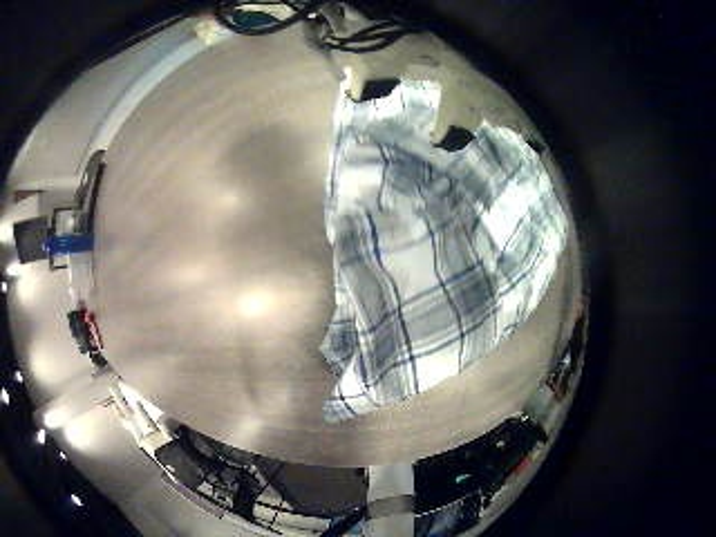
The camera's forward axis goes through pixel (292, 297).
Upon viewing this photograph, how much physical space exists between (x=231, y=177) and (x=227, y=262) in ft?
0.313

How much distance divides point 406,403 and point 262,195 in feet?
0.862

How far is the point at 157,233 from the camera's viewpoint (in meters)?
0.204

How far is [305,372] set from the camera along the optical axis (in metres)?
0.167

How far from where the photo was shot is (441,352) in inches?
2.75

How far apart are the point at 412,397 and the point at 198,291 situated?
27.6 cm

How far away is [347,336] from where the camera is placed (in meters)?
0.135

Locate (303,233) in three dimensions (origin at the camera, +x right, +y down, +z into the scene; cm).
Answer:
(1.0, -5.7, 14.2)

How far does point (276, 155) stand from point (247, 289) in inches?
5.55

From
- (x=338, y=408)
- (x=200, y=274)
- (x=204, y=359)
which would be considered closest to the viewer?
(x=338, y=408)

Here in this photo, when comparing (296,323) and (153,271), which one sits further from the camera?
(153,271)

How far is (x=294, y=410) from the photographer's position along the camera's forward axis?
183mm

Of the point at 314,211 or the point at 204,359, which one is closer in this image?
the point at 314,211

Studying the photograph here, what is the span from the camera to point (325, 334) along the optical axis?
0.153 m

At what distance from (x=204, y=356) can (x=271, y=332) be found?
0.120 metres

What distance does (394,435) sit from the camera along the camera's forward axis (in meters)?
0.149

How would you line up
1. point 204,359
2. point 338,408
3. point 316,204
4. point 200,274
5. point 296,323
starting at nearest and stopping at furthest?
point 338,408, point 316,204, point 296,323, point 200,274, point 204,359

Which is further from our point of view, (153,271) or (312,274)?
(153,271)

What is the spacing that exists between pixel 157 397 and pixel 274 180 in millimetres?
534

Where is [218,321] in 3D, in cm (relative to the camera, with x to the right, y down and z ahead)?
(-8.8, 2.8, 19.0)

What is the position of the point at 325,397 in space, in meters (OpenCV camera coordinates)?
(0.037, 0.110, 0.166)

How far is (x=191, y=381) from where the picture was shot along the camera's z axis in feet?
0.786

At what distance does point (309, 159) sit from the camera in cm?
12.6
